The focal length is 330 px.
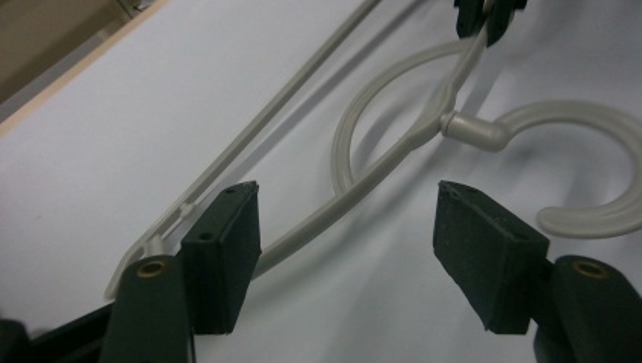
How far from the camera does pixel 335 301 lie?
149 mm

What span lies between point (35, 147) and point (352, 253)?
0.309m

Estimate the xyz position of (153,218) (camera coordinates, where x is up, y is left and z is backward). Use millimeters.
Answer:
(-23, 106, -207)

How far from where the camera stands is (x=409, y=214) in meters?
0.163

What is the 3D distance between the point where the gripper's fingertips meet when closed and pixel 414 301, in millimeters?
60

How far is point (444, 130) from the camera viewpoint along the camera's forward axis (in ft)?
0.547

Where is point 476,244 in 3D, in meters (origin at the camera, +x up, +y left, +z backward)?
(-0.016, -0.039, -0.082)

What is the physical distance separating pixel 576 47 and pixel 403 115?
0.357 ft

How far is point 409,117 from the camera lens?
0.650 feet

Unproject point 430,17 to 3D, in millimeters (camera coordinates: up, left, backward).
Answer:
(124, -82, -246)

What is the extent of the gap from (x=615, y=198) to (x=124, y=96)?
14.10 inches

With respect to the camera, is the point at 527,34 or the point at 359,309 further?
the point at 527,34

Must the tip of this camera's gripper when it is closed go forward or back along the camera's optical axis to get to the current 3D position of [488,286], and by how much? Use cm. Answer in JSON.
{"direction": "back", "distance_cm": 3.8}

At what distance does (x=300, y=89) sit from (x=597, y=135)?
176 mm

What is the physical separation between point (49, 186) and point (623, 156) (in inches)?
14.49

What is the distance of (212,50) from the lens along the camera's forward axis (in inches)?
11.93

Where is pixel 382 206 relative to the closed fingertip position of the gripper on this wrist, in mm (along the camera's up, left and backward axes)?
(-5, -22, -56)

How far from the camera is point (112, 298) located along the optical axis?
18.1 centimetres

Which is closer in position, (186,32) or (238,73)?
(238,73)

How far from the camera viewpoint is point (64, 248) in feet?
0.700

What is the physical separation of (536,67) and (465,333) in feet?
0.524

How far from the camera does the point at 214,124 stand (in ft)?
0.797

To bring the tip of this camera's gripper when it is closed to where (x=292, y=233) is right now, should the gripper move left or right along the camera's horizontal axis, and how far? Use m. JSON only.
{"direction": "left", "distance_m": 0.024}

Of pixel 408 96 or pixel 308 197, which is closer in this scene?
pixel 308 197

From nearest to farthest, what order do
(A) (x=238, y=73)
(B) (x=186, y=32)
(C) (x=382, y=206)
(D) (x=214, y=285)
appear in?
(D) (x=214, y=285) < (C) (x=382, y=206) < (A) (x=238, y=73) < (B) (x=186, y=32)

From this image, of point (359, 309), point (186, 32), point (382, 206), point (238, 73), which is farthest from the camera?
point (186, 32)

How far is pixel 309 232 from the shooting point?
0.169 meters
